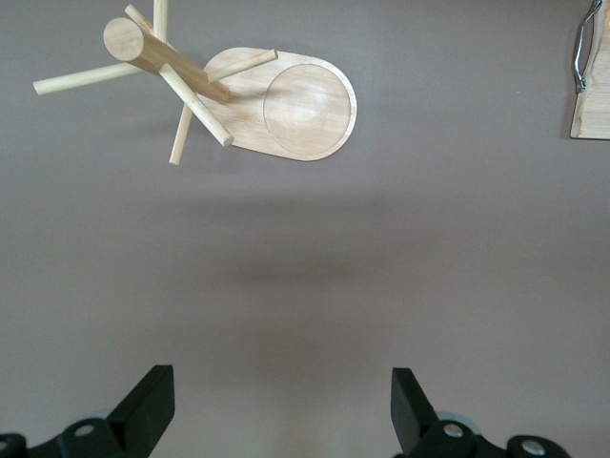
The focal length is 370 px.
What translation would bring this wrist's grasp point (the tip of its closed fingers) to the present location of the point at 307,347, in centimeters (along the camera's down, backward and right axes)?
(12.3, -43.2, 0.9)

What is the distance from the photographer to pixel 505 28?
0.48 m

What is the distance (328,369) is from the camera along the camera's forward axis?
607 mm

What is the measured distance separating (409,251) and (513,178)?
182 millimetres

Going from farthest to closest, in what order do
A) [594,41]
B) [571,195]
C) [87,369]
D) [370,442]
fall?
[370,442] > [87,369] > [571,195] > [594,41]

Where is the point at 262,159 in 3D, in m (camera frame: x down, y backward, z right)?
(-0.103, -0.522, -0.064)

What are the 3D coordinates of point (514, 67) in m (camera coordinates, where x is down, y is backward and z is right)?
(-0.224, -0.496, 0.279)

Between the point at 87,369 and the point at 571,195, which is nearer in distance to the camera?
the point at 571,195

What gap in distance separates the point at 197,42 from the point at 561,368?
2.486 feet

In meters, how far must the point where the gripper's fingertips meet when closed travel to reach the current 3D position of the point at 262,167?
0.40

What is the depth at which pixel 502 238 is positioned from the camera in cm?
55.6

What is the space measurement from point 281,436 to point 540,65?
69.9 cm

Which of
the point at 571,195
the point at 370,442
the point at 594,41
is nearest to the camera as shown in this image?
the point at 594,41

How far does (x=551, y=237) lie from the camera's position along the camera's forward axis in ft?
1.83

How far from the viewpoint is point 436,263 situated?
22.20 inches

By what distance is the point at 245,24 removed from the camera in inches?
18.84

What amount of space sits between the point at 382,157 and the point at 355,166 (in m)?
0.04

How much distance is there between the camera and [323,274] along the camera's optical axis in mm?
566

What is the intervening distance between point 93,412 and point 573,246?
81.8 centimetres

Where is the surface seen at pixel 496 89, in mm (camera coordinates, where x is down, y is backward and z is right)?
(-197, -503, 258)

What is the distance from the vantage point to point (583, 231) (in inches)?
21.87

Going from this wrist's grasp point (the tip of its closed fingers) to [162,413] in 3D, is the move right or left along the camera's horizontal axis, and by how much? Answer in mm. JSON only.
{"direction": "left", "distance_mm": 45}

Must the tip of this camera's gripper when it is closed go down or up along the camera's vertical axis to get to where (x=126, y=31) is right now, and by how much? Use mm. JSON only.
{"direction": "up", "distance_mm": 185}

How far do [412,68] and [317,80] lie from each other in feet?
0.42

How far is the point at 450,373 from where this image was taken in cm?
61.3

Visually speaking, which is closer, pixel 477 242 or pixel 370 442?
pixel 477 242

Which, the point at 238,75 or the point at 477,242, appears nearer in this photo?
the point at 238,75
